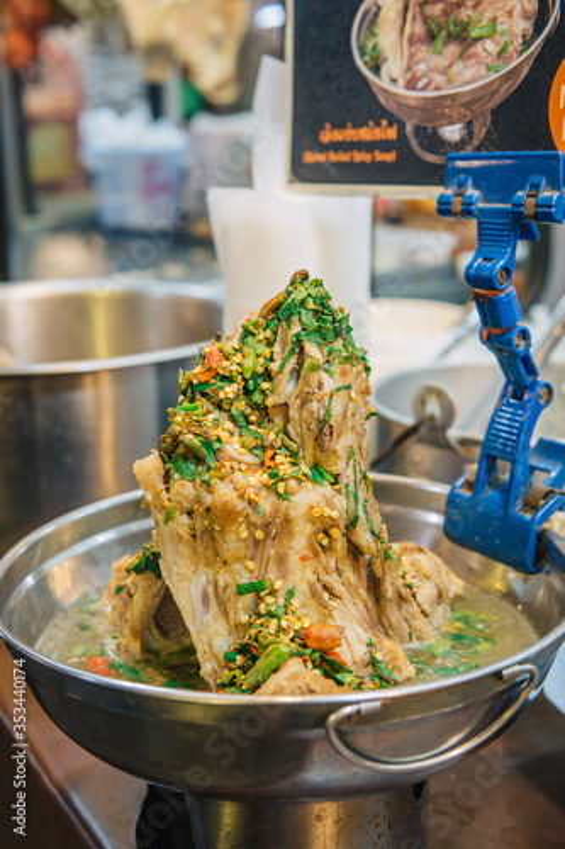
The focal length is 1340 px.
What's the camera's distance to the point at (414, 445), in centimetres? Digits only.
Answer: 92.0
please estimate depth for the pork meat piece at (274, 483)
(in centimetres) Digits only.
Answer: 65.8
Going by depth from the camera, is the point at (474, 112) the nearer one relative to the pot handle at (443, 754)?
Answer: No
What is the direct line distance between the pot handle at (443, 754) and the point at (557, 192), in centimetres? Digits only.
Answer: 27.9
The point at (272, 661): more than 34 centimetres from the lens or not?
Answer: Yes
